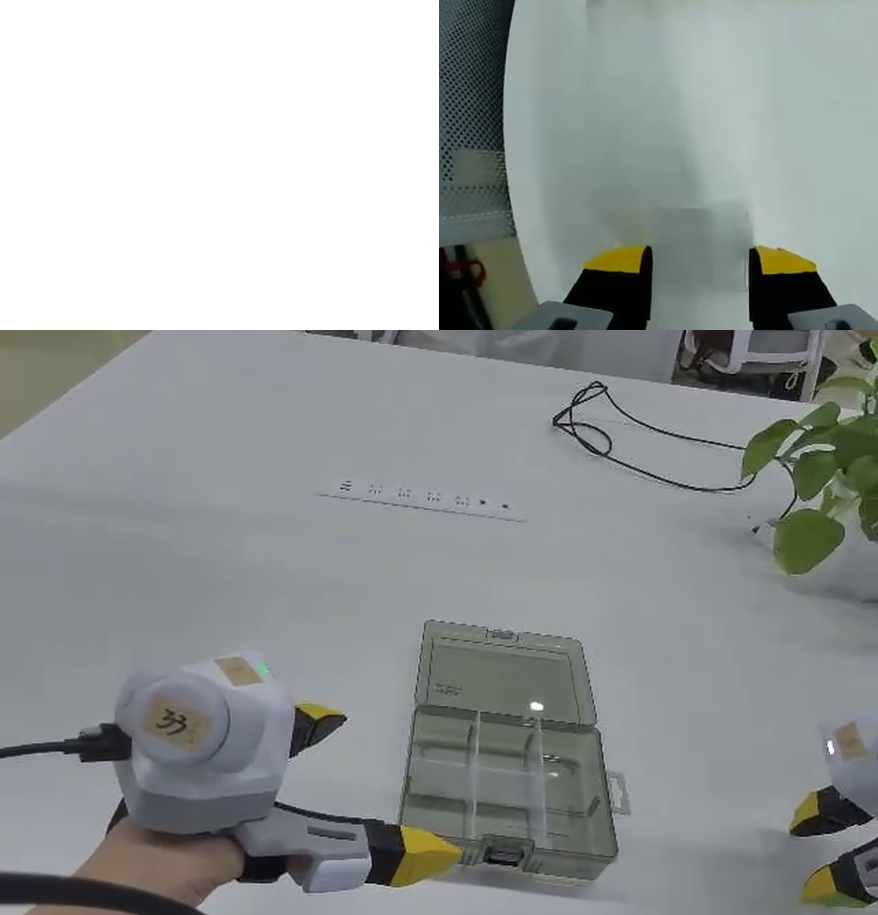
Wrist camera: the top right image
For this image, determine the depth of the point at (754, 196). (Unit: mm) Reply in plain English.
Answer:
The camera sees the point at (754, 196) at a depth of 129 mm.
Distance between the point at (858, 162) and the point at (754, 17) please
(Unit: mm) Reply in plain English.
Answer:
A string stretched from the point at (858, 162) to the point at (754, 17) would measure 112 mm.
Find the real distance, not the image one, between the point at (579, 71) and the point at (510, 88). (Unit: mm) Reply in plain English.
Answer:
The straight-line distance between the point at (579, 71) and the point at (510, 88) is 57 mm.
Farther one, the point at (728, 309) or the point at (518, 151)? Reply in plain English.
Answer:
Of the point at (728, 309) and the point at (518, 151), the camera is farther from the point at (518, 151).
